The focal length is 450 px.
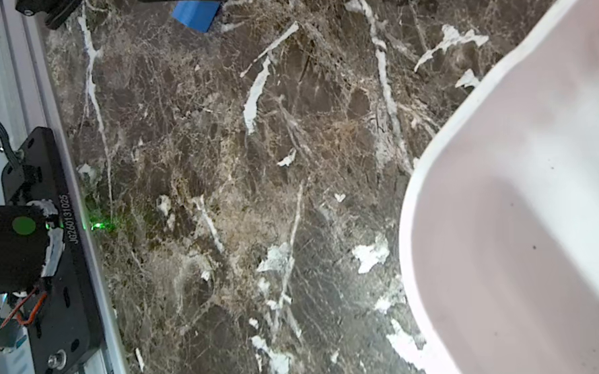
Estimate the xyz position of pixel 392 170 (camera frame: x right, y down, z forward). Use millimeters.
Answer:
(52, -9, 247)

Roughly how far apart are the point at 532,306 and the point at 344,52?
0.167m

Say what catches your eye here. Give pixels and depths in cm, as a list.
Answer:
- storage box [467, 208]: 18.9 cm

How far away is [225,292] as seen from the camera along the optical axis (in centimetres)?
32.1

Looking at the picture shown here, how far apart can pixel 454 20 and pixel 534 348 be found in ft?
0.502

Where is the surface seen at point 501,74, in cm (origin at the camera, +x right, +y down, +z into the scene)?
(7.1, -3.6, 14.5)

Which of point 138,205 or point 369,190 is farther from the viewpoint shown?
point 138,205

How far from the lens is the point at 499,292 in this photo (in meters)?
0.194

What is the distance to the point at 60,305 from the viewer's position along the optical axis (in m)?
0.414

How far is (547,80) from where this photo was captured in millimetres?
162

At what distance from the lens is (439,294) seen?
16.9 cm

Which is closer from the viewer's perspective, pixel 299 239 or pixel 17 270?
pixel 299 239

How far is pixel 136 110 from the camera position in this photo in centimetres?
39.7

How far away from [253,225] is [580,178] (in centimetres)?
19.8

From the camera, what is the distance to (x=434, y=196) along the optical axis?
0.559ft

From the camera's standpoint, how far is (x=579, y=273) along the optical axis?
183 mm

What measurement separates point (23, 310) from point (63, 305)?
52mm

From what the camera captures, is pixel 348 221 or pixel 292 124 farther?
pixel 292 124
